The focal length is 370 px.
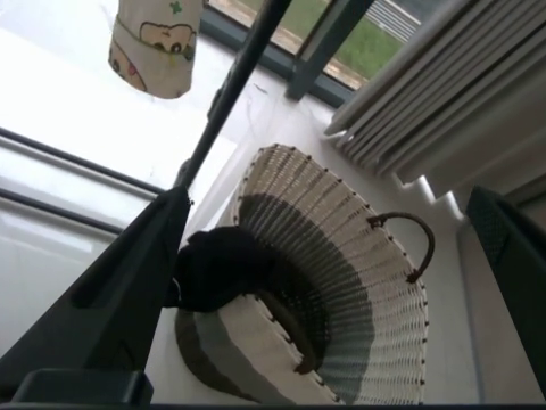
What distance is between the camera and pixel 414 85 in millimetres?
1092

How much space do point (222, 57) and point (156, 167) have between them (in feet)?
1.57

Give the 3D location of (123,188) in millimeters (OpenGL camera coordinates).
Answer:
(-367, 41, -935)

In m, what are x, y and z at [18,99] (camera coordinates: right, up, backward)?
(-0.586, 0.244, -0.883)

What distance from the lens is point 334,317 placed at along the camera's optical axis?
864 millimetres

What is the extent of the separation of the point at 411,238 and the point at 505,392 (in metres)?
0.57

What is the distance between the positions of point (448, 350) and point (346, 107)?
2.968ft

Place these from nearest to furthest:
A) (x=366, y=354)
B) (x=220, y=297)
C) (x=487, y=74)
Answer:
(x=220, y=297) < (x=366, y=354) < (x=487, y=74)

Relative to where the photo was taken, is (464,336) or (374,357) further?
(464,336)

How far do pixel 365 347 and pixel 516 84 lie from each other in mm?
883

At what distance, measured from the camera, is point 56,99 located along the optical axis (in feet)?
3.02

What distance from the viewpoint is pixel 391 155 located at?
1320 mm

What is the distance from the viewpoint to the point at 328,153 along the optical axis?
1.29 m

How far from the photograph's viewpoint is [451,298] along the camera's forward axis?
4.208 feet

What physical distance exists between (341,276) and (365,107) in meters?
0.68

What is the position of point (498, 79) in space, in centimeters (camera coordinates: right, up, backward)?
(65.3, 36.4, -100.7)

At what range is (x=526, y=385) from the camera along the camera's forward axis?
106.9cm

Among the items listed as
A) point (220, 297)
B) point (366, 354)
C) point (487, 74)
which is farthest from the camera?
point (487, 74)

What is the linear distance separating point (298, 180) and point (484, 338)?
0.99m

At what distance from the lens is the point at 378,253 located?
72.6cm

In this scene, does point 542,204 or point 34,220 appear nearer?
point 34,220

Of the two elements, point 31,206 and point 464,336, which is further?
point 464,336

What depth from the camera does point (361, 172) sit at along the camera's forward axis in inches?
52.28
